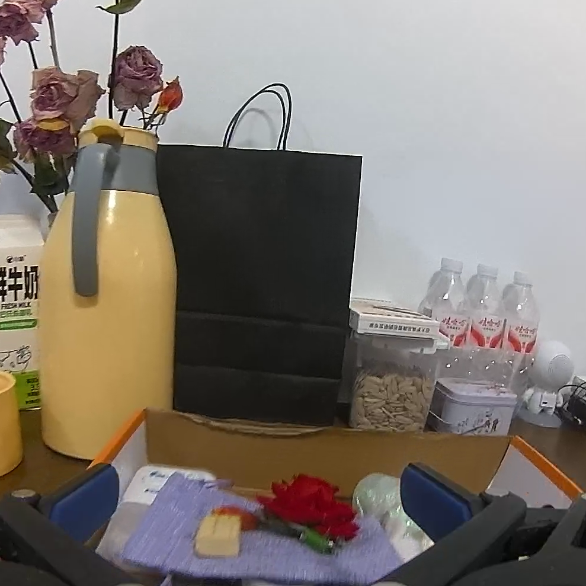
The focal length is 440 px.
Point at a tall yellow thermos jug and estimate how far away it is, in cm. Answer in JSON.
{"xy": [106, 272], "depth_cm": 35.2}
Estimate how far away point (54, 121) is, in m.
0.367
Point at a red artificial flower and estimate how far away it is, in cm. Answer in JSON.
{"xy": [304, 500], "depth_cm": 23.1}
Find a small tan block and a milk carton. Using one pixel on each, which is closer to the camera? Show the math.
Small tan block: pixel (218, 532), depth ≈ 21.4 cm
Milk carton: pixel (14, 240), depth ≈ 43.6 cm
Depths: 21.4 < 43.6
Closer: small tan block
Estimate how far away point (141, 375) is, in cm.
39.2
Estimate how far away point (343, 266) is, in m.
0.487
